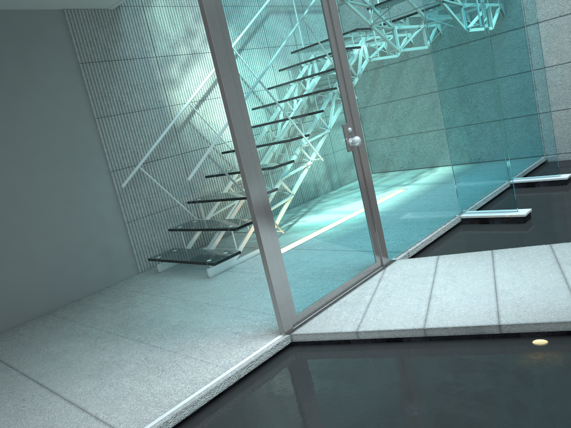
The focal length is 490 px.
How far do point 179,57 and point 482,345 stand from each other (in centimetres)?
335

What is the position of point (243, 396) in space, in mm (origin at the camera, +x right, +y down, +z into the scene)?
(-157, 744, 1840)

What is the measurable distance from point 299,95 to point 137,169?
188 centimetres

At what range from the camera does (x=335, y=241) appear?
2428 millimetres

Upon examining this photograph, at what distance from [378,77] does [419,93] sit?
1.45 ft

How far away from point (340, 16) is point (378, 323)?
1539mm

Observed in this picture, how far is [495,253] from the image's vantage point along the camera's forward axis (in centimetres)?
250

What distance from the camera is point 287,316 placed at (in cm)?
215

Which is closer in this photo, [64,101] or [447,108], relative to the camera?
[447,108]

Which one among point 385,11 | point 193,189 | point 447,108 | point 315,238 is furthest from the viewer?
point 193,189

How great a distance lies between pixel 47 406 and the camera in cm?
199

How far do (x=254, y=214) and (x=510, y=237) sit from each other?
1659 millimetres

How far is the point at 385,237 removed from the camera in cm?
273

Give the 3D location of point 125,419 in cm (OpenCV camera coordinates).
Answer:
(-57, 79, 176)

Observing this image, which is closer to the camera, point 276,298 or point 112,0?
point 276,298

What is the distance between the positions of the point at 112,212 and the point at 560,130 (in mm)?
3989

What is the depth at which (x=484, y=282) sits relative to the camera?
2.20 m

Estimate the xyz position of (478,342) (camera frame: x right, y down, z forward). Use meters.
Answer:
(0.72, 0.54, 1.84)

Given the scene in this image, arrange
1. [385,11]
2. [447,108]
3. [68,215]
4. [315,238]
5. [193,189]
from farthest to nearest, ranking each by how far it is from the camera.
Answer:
[193,189], [68,215], [447,108], [385,11], [315,238]

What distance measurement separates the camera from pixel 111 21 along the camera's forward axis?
148 inches

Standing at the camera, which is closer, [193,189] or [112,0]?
[112,0]

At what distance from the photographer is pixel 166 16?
4.10 metres

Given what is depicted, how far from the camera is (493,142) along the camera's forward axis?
311 centimetres
